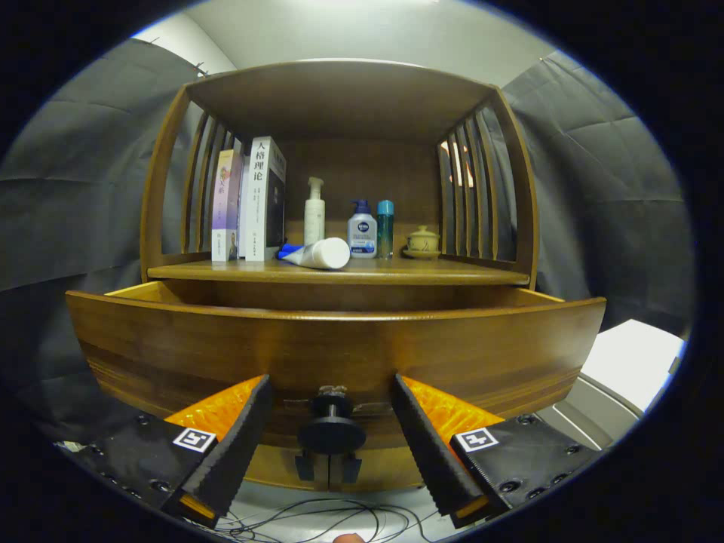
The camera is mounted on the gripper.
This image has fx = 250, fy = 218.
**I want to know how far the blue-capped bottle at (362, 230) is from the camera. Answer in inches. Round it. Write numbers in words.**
nineteen inches

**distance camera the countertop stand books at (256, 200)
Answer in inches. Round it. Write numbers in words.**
fifteen inches

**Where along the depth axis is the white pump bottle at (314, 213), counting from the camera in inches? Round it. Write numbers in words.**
nineteen inches

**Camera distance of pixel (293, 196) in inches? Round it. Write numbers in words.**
twenty-three inches

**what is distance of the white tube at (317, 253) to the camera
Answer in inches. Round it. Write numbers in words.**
eleven inches

